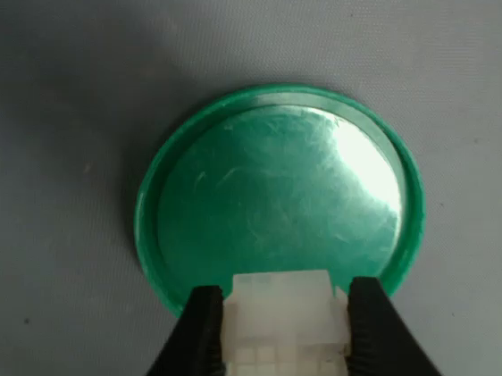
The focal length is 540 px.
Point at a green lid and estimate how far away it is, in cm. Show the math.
Location: (285, 177)
Opposite edges: (136, 207), (420, 181)
Size in the image = sqrt((420 - 136)^2 + (207 - 181)^2) = 285 px
Real size ≈ 8.7 cm
Depth = focal length * real size / size in the image = 540 * 8.7 / 285 = 16.5 cm
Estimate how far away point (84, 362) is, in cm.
18.7
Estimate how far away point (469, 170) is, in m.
0.171
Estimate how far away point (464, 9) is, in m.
0.153
